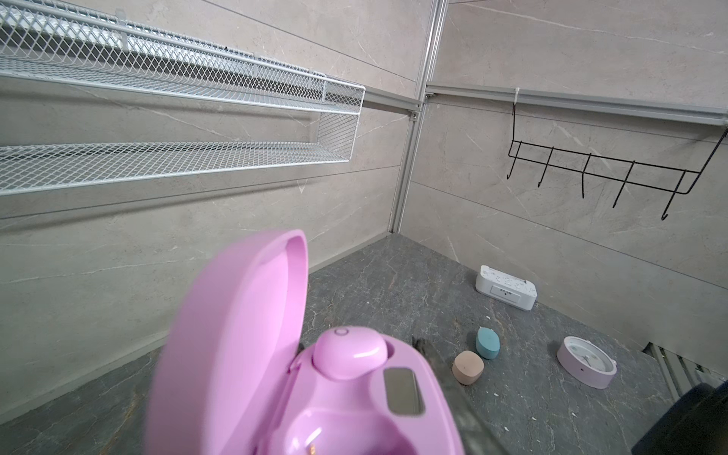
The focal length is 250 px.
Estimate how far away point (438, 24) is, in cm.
76.7
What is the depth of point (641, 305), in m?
0.62
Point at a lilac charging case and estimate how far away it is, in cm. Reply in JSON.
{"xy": [317, 397], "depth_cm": 6.2}
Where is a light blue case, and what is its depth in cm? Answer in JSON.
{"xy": [486, 340], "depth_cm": 50.1}
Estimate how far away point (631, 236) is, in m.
0.61
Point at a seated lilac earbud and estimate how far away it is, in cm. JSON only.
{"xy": [350, 349], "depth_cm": 7.0}
